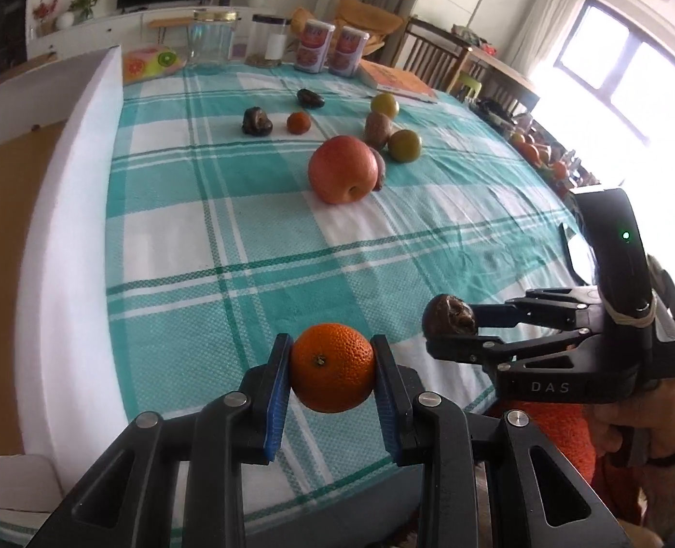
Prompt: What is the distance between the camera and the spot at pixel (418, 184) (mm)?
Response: 379 millimetres

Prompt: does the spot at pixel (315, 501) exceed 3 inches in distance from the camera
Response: yes

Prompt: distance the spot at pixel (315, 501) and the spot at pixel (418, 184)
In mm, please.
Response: 372 millimetres

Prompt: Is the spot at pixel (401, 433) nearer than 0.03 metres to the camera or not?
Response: no

